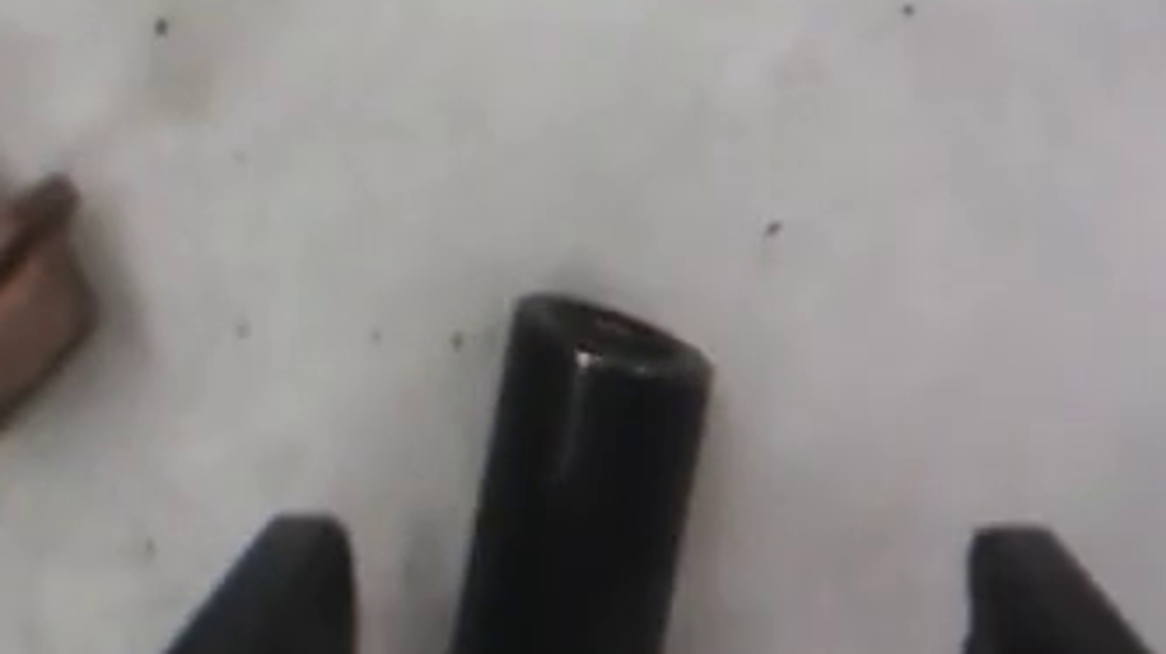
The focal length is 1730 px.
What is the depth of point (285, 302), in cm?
14.3
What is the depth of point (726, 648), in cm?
14.8
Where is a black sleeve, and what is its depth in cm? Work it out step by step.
Pixel: (572, 585)
Edge pixels: (462, 575), (668, 614)
Size in the image = sqrt((668 - 462)^2 + (614 - 575)^2) = 210 px
Physical size ≈ 1.6 cm
Depth = focal length * physical size / size in the image = 1730 * 1.6 / 210 = 13.2 cm
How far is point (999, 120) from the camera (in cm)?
15.2
